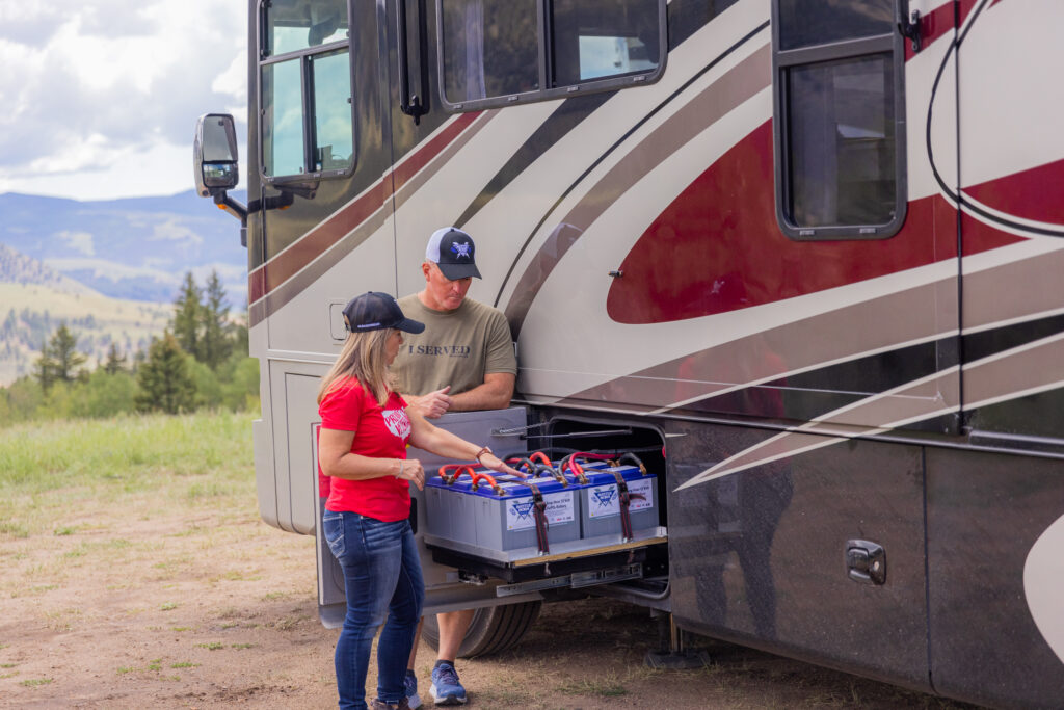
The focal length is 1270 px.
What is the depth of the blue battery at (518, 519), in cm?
432.0
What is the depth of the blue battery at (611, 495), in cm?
446.5
